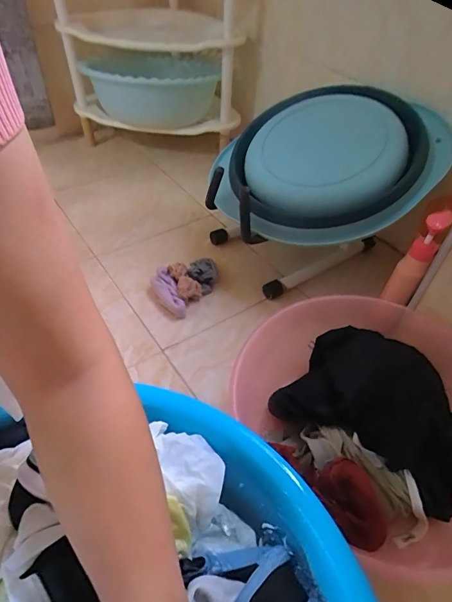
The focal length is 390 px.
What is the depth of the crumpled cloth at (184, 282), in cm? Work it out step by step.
Edges: (177, 262), (194, 301)
Actual size: about 8.1 cm
Size in the image = sqrt((194 - 177)^2 + (301 - 262)^2) = 43 px
Depth = focal length * actual size / size in the image = 390 * 8.1 / 43 = 73.5 cm
